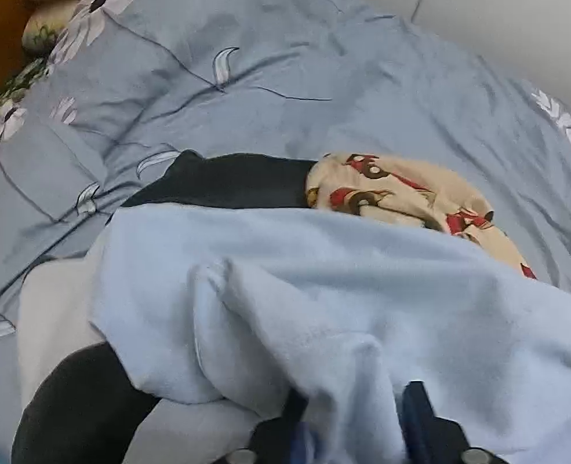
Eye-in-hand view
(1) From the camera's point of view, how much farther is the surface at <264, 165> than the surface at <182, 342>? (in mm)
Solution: 221 mm.
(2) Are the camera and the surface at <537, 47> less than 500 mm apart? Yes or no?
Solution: No.
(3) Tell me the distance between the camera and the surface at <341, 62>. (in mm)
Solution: 623 mm.
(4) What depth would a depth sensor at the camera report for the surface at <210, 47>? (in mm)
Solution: 506 mm.
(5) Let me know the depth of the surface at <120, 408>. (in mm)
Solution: 152 mm.
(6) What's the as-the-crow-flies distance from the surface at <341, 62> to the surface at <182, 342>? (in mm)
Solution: 611 mm.
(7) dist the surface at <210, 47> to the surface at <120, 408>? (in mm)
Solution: 520 mm.
